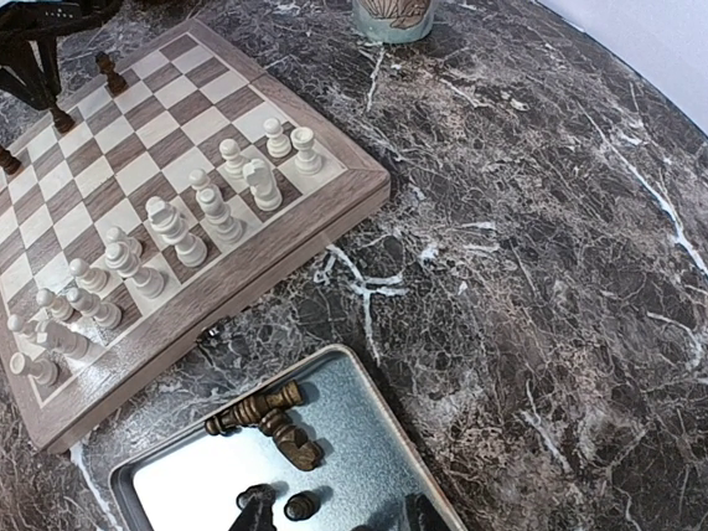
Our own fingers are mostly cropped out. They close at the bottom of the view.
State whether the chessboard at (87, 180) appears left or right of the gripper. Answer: left
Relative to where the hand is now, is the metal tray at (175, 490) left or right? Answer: left
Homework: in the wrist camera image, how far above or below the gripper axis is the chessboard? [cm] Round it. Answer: up by 5
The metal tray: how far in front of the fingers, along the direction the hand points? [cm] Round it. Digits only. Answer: 9
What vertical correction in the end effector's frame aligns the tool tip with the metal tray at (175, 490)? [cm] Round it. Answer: down by 11
